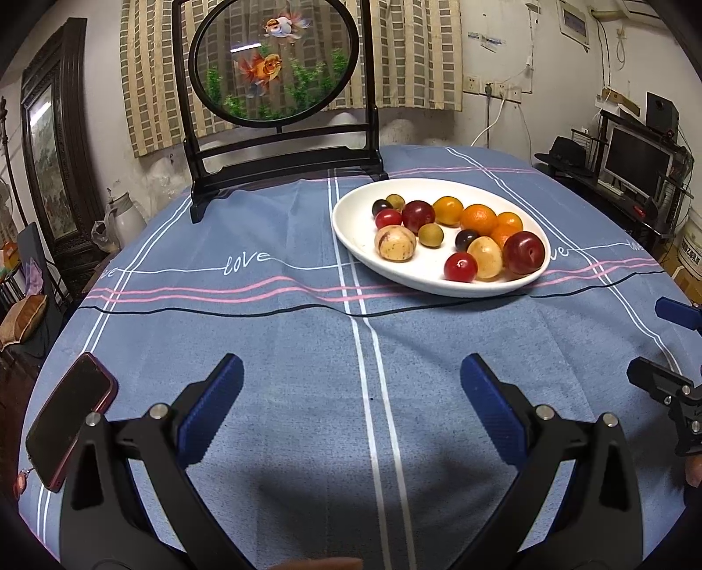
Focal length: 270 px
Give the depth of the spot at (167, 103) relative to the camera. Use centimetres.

73.0

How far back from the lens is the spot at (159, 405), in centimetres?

6.4

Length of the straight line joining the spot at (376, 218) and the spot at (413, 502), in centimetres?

27.1

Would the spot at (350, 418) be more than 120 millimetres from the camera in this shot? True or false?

true

